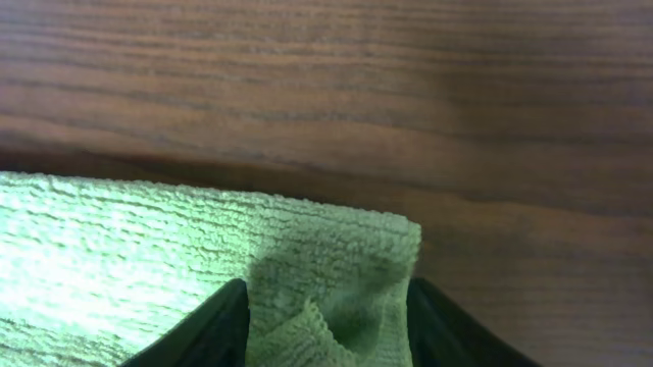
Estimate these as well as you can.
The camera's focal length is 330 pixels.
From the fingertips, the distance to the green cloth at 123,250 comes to 6.8 centimeters.
